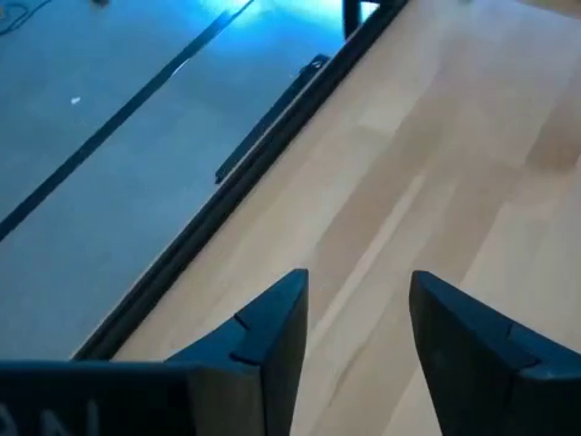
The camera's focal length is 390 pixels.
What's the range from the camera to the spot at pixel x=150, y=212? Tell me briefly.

The distance from the camera to the spot at pixel x=150, y=212 is 1.538 m.

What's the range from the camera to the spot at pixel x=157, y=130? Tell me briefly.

The distance from the camera to the spot at pixel x=157, y=130 is 1.751 m.

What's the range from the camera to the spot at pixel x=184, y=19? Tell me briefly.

The distance from the camera to the spot at pixel x=184, y=19 is 2.104 m.

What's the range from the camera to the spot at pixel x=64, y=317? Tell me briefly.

The distance from the camera to the spot at pixel x=64, y=317 is 1.375 m.

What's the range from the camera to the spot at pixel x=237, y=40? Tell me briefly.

The distance from the camera to the spot at pixel x=237, y=40 is 1.959 m.

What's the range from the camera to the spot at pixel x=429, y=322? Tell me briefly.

The distance from the camera to the spot at pixel x=429, y=322 is 0.088 m.

